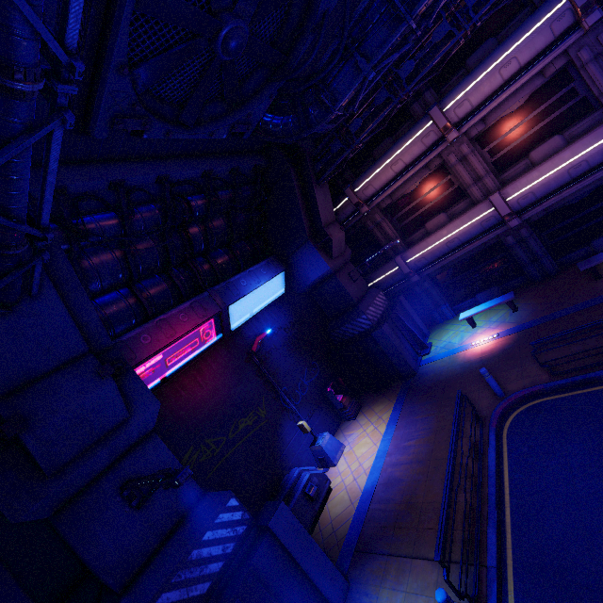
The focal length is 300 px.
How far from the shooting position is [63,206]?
7.32 m

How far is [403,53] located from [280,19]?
6.06 metres

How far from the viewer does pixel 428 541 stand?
7242 millimetres

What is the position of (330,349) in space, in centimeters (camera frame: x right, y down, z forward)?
(163, 270, 1711)

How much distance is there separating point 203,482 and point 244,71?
487 inches

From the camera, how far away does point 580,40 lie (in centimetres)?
1076

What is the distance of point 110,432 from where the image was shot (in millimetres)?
6391

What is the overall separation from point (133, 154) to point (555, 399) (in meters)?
14.0

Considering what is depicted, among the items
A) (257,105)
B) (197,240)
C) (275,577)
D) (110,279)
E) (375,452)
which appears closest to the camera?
(275,577)

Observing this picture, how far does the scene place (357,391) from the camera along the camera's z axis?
54.7 feet

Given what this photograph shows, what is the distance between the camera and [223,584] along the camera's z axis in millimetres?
6379

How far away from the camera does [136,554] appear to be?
5.98 metres

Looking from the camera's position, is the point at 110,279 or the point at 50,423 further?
the point at 110,279

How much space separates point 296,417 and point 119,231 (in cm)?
1005

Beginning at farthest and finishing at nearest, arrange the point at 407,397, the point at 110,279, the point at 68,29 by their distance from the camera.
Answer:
the point at 407,397 > the point at 110,279 > the point at 68,29

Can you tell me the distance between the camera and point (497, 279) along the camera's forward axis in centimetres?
1567

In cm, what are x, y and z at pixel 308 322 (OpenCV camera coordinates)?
(40, 119, 1694)

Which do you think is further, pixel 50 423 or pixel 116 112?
pixel 116 112

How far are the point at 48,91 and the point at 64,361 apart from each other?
4876mm

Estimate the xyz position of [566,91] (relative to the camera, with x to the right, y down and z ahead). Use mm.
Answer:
(10357, -8186, 11773)

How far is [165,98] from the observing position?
23.1ft

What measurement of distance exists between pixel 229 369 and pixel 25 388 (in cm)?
746

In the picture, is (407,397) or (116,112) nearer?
(116,112)
